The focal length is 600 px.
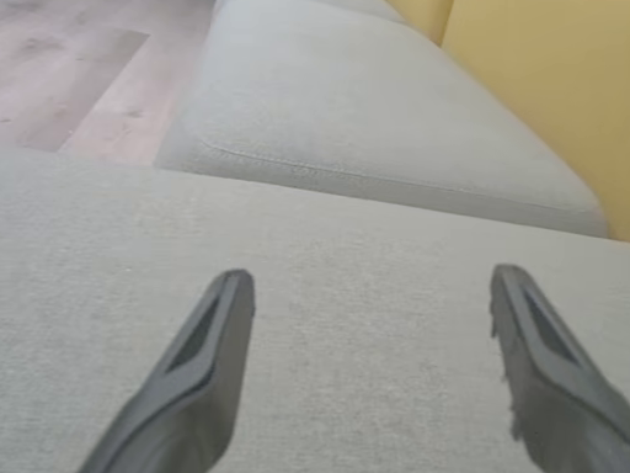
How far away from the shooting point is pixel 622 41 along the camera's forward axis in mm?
832

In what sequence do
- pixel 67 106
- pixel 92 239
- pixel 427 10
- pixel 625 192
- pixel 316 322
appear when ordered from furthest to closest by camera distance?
pixel 427 10
pixel 67 106
pixel 625 192
pixel 92 239
pixel 316 322

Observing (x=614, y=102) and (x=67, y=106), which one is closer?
(x=614, y=102)

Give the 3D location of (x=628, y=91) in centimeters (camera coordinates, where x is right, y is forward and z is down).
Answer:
(43.6, 79.9, -20.2)

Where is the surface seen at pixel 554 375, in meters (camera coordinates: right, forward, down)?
(0.031, 0.075, 0.018)

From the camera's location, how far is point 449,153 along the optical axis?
725mm

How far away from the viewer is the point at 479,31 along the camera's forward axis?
1374mm

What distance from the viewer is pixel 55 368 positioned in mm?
274

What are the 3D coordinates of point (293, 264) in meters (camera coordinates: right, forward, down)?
(-0.013, 0.379, 0.017)

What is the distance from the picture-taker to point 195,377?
0.08m

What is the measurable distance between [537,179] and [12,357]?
0.63 metres

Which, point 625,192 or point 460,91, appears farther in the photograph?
point 460,91

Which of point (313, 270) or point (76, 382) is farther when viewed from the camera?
point (313, 270)

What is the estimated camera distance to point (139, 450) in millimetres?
73

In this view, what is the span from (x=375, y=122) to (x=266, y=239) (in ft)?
1.26

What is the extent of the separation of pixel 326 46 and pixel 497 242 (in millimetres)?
674

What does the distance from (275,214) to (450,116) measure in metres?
0.47

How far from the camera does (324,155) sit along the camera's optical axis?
67.0 cm

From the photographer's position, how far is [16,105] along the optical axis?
149.0 centimetres

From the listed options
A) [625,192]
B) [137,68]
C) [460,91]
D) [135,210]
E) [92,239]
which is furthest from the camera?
[137,68]

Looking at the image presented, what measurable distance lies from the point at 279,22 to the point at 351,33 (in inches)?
5.76

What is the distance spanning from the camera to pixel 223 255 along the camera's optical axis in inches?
14.79

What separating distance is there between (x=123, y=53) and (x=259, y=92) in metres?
1.47
